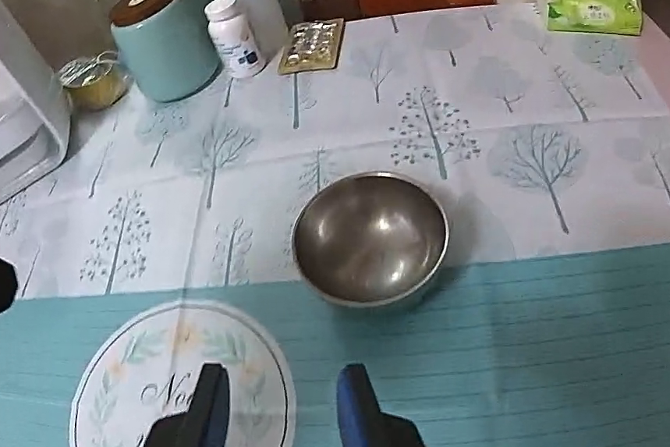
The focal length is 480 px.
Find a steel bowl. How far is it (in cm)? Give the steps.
Location: (373, 235)
Endpoints: (292, 248), (448, 232)
Size in the image = sqrt((448 - 292)^2 + (248 - 232)^2) = 157 px
True size ≈ 10.9 cm
Distance from the camera = focal length * true size / size in the image = 480 * 10.9 / 157 = 33.3 cm
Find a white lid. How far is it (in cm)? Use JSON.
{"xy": [221, 9], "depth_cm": 49.0}
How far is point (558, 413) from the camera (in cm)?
26.5
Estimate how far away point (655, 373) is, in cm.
25.1
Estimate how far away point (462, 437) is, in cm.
28.0
